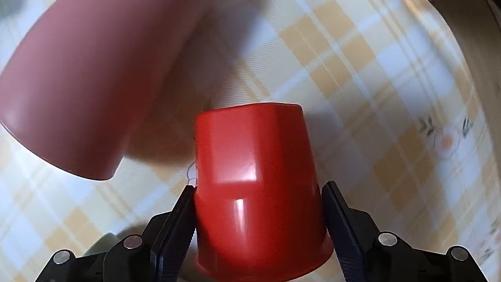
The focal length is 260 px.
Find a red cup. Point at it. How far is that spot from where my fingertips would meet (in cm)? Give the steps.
Where the fingertips would meet: pixel (260, 200), depth ≈ 12.9 cm
Red cup: pixel (258, 193), depth ≈ 9.0 cm
Forward = object depth - fingertip depth = 9.0 - 12.9 = -3.9 cm
Right of the fingertips ≈ -0.1 cm
Down from the fingertips ≈ -1.4 cm
Distance = √(forward² + right² + down²) = √((-3.9)² + (-0.1)² + (-1.4)²) = 4.1 cm
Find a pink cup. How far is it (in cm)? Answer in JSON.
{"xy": [104, 59], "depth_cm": 7.4}
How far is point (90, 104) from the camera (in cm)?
7.3
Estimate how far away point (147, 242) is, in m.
0.075
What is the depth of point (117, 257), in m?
0.063
